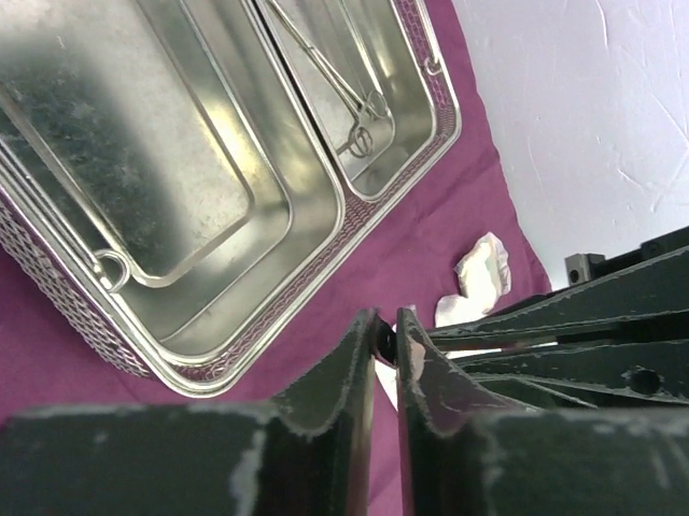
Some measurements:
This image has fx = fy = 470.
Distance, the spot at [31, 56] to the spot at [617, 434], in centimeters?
My estimate is 27.5 centimeters.
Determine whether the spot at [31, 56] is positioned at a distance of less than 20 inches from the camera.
Yes.
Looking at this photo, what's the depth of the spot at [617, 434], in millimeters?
The camera is 31 millimeters from the spot at [617, 434].
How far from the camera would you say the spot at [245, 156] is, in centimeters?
Roughly 31.2 centimeters.
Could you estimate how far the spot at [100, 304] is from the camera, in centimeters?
Looks like 18.1 centimeters.
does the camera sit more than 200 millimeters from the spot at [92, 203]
Yes.
